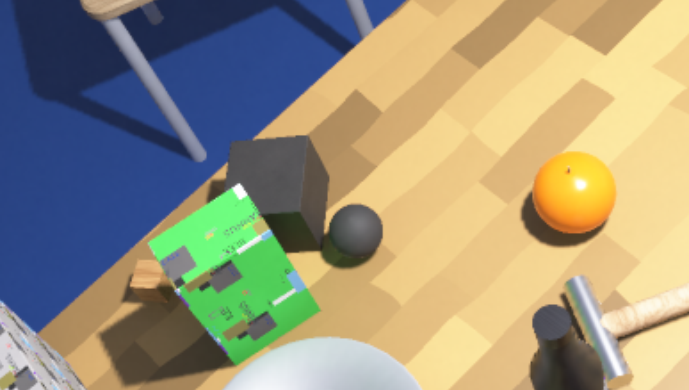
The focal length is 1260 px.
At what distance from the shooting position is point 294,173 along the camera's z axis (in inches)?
51.02

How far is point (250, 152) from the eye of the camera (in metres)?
1.325

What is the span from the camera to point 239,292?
3.961 ft

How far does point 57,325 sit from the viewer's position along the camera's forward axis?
4.529ft

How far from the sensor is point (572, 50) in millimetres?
1389

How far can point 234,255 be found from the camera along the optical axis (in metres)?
1.161

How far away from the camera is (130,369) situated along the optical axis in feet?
4.353
